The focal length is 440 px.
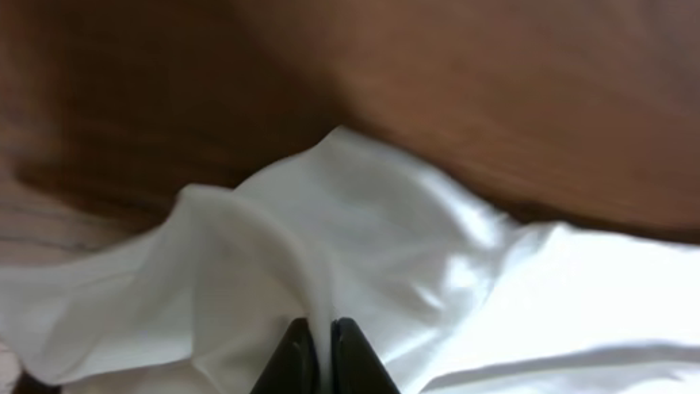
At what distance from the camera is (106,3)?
0.149 metres

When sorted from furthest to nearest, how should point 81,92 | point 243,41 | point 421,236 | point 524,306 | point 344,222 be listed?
point 524,306
point 421,236
point 344,222
point 243,41
point 81,92

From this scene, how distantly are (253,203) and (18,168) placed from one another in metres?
0.083

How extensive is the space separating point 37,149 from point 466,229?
19.6cm

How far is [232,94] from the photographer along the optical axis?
0.175 meters

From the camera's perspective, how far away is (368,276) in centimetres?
21.1

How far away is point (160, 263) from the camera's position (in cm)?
16.4

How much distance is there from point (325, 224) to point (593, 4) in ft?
0.732

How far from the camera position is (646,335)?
34.7 cm

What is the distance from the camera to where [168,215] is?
0.549ft

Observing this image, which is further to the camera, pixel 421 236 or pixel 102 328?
pixel 421 236

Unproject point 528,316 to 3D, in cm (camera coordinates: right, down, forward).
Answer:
(10.8, 7.2, 27.6)

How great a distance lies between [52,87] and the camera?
144 millimetres

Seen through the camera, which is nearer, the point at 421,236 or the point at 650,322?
the point at 421,236

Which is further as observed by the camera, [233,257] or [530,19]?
[530,19]

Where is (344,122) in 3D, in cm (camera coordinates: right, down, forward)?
(-0.3, -3.4, 20.2)

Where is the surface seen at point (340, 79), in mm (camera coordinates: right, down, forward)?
(-5, -53, 198)

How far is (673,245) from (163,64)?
380mm

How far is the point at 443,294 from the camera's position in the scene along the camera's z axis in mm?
229

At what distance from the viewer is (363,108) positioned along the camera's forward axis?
0.675ft

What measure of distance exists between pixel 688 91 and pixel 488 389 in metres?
0.271

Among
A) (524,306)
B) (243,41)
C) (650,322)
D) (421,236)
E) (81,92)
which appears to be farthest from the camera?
(650,322)
